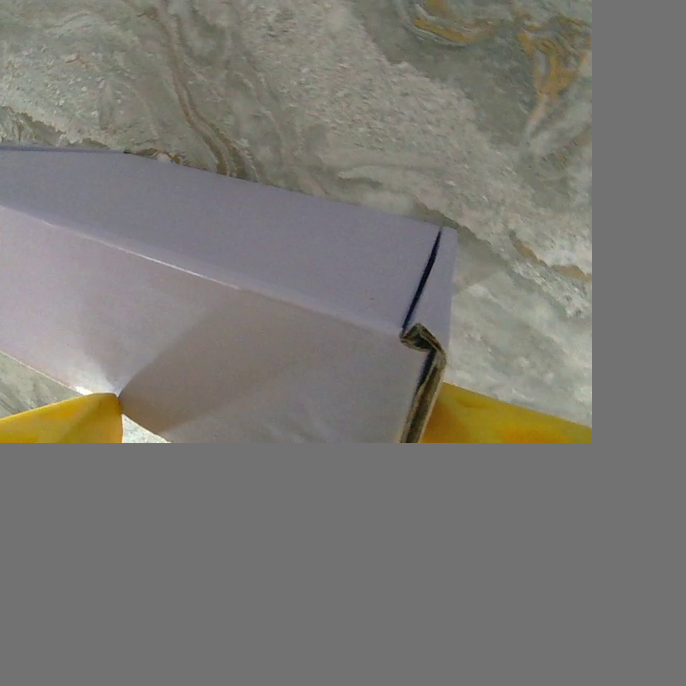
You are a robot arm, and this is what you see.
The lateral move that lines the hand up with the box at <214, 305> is 1 centimeter left.
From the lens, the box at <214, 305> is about 7 centimeters away.
